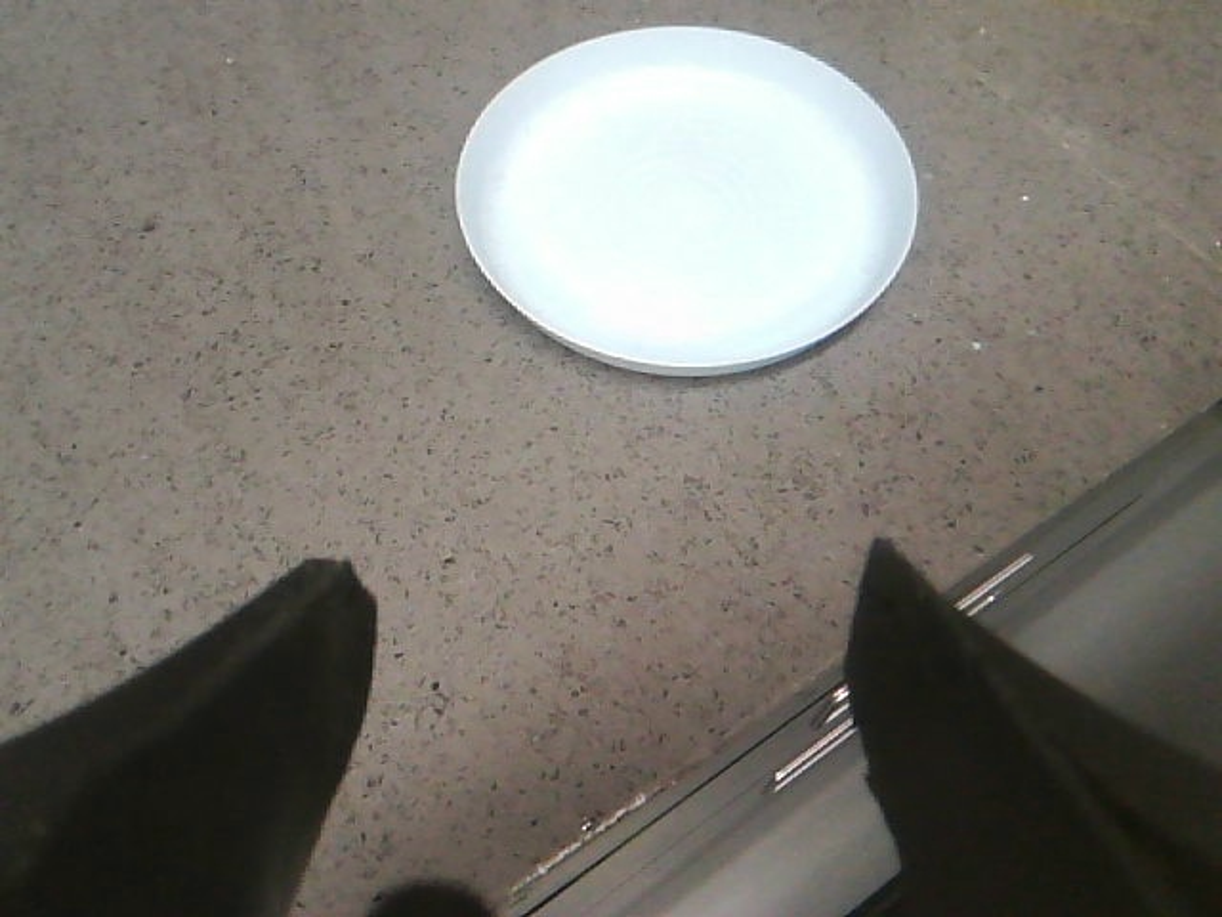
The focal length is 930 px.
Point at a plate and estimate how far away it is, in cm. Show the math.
Location: (684, 199)
Edges: (457, 201), (917, 201)
Size in pixels = 917 − 457 = 460 px
Real size ≈ 18.2 cm
Depth = focal length × real size ÷ size in pixels = 930 × 18.2 ÷ 460 = 36.8 cm
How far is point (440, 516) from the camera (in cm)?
32.2
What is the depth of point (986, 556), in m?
0.314
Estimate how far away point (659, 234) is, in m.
0.382
